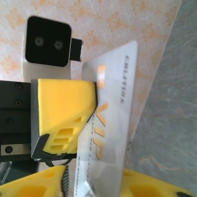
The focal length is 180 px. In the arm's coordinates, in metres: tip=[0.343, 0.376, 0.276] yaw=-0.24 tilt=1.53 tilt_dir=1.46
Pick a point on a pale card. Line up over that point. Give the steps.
Pale card: pixel (114, 103)
Going straight down, the gripper lands at: (88, 173)
Gap right in the image ≈ 0.044 m
Gap up in the image ≈ 0.002 m
Image right, in the arm's axes = (cos(yaw), sin(yaw)) = (cos(-0.24), sin(-0.24)) = (0.971, -0.238)
Image up, in the arm's axes = (-sin(yaw), cos(yaw)) = (0.238, 0.971)
Move = gap right × image right + gap up × image up = 0.044 × (0.971, -0.238) + 0.002 × (0.238, 0.971) = (0.043, -0.009) m
Target = tip + move = (0.343, 0.376) + (0.043, -0.009) = (0.386, 0.367) m
Distance to move = √(0.043² + (-0.009)²) = 0.044 m
Lined up already (within 0.02 m)? 0.044 ≥ 0.02, so no
